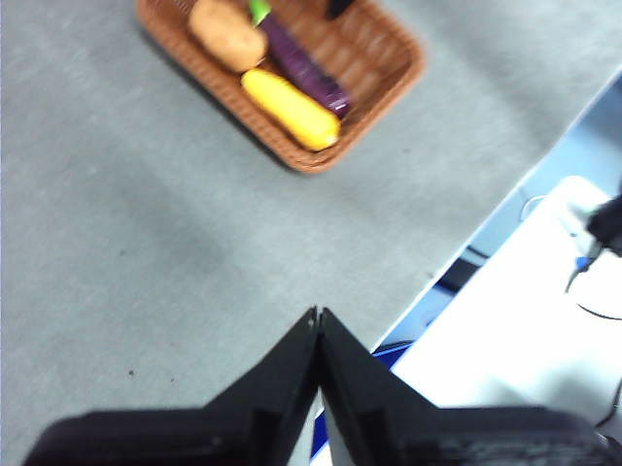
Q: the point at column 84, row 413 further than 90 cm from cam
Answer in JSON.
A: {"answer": false}
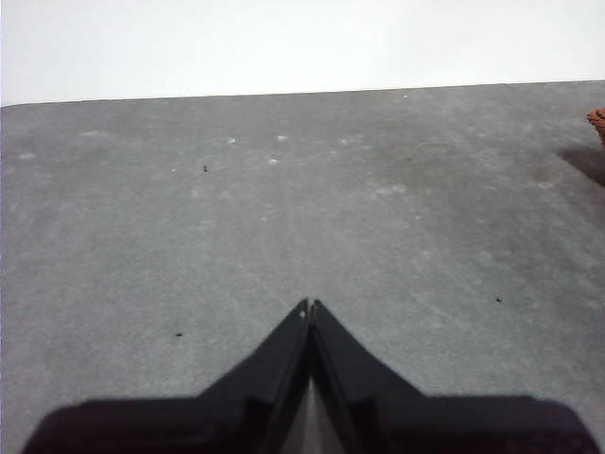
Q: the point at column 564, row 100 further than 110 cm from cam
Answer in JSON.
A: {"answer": false}
